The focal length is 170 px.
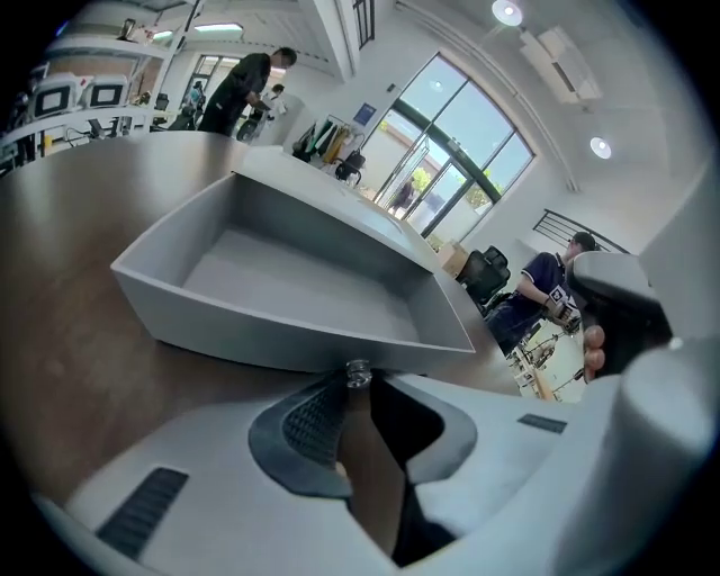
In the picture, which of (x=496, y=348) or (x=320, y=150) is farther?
(x=320, y=150)

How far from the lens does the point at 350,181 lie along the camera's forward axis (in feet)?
11.142

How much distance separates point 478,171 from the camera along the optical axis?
10.386 feet

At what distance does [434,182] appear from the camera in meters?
3.543

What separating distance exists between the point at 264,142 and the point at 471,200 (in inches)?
193.25

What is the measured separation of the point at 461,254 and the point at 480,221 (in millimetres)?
1623

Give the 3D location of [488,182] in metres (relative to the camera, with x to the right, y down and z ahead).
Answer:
(3.271, -2.596, 3.251)

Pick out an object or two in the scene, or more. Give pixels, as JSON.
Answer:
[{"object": "drawer", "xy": [305, 269]}, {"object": "small metal knob", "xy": [358, 371]}]

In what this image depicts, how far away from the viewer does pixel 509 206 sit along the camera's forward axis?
3294 millimetres

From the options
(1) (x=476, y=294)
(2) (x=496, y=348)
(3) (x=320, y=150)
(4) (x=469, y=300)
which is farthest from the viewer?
(3) (x=320, y=150)

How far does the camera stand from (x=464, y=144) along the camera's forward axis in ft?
9.532

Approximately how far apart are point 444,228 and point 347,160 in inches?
116.75

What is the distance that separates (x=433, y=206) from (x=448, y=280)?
13.526 feet

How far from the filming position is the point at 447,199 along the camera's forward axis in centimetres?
372.0

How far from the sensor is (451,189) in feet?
11.713

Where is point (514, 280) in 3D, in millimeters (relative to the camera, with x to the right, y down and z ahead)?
(5151, -159, 4433)

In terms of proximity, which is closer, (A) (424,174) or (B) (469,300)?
(B) (469,300)

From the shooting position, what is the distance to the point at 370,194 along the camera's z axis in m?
3.859
